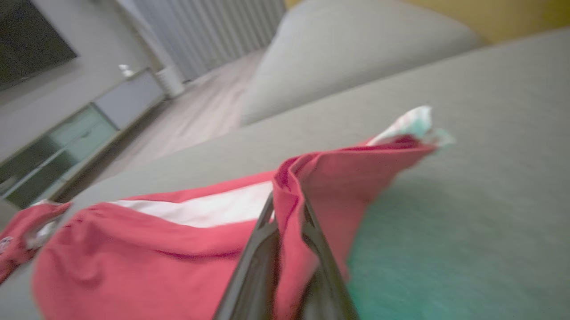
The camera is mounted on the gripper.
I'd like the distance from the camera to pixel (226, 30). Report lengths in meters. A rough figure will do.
Depth: 3.15 meters.
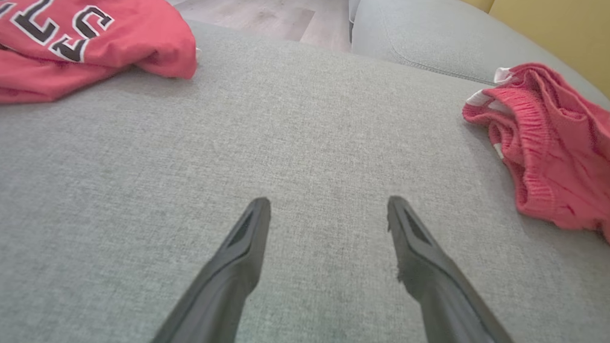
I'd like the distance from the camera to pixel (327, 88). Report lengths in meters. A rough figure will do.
Depth: 0.28 meters.
